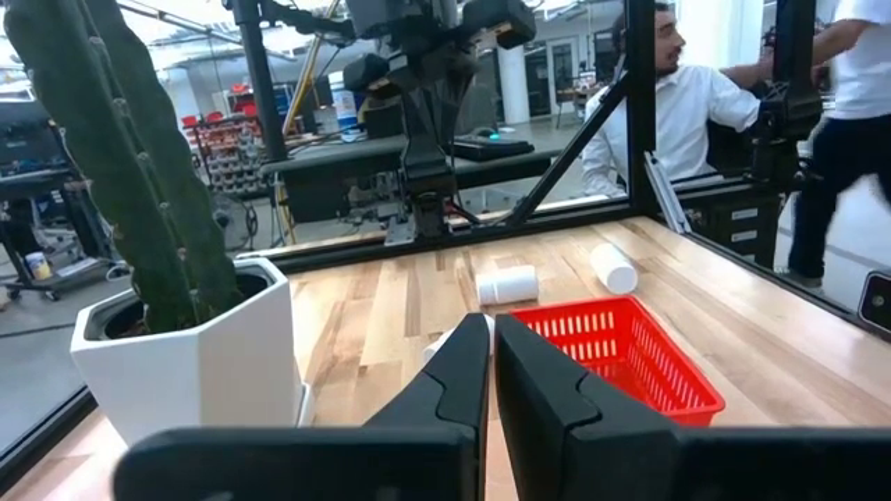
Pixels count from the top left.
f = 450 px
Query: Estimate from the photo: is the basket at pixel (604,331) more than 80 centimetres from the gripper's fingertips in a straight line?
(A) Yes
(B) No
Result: B
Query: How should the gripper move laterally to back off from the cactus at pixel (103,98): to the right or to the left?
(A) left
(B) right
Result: B
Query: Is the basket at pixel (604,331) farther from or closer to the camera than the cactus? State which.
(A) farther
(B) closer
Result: A
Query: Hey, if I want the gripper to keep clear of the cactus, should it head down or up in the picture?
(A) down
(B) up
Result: A
